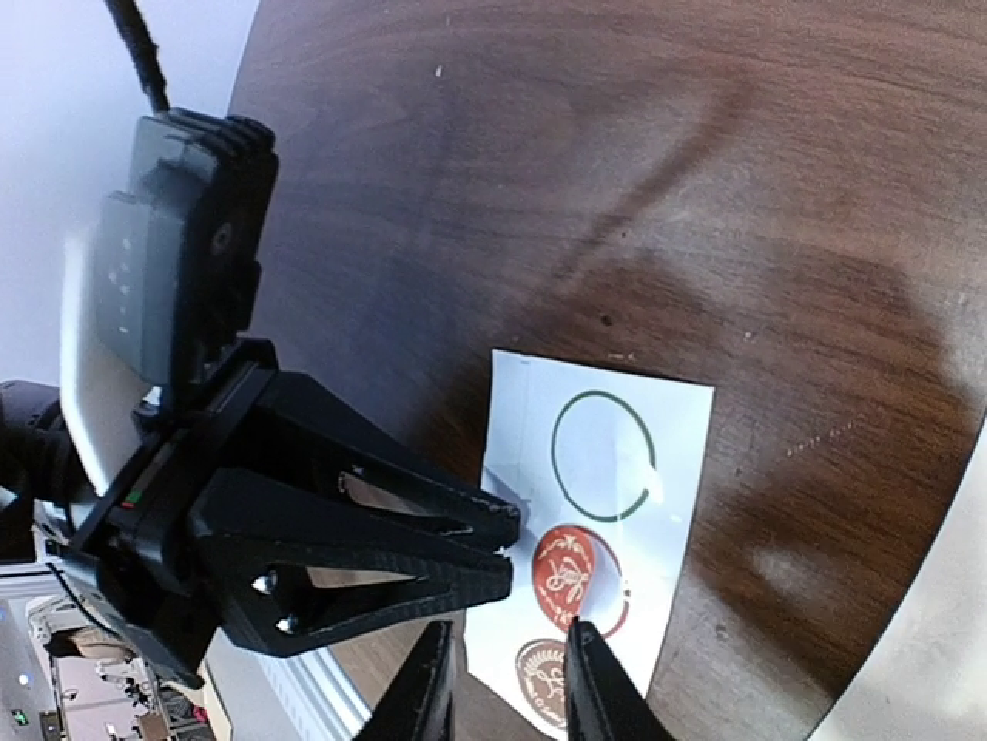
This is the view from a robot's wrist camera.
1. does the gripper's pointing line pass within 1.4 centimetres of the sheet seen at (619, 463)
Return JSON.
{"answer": false}
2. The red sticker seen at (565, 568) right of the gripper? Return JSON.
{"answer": true}
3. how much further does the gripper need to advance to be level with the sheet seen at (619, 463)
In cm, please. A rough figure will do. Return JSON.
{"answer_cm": 4}
